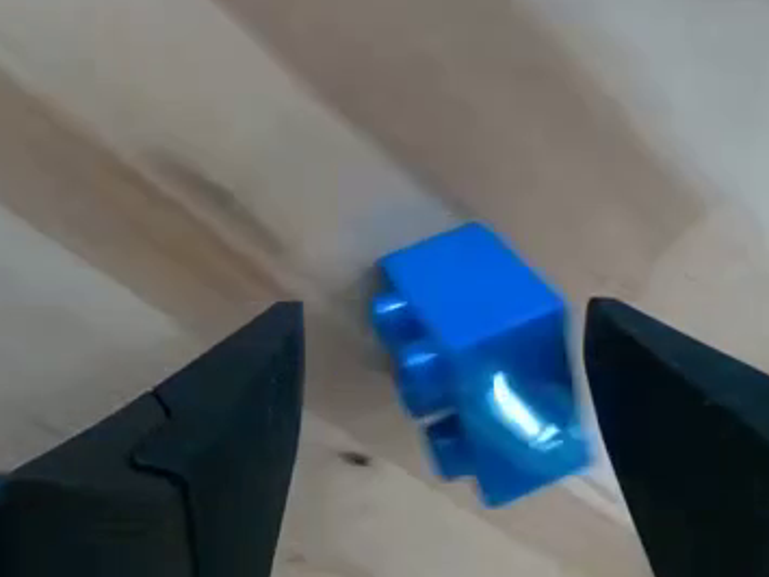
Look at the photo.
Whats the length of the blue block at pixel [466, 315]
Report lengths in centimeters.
Approximately 4.4 centimeters
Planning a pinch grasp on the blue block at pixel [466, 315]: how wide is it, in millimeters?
Approximately 26 millimeters
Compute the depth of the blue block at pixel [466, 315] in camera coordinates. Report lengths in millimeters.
Approximately 106 millimeters
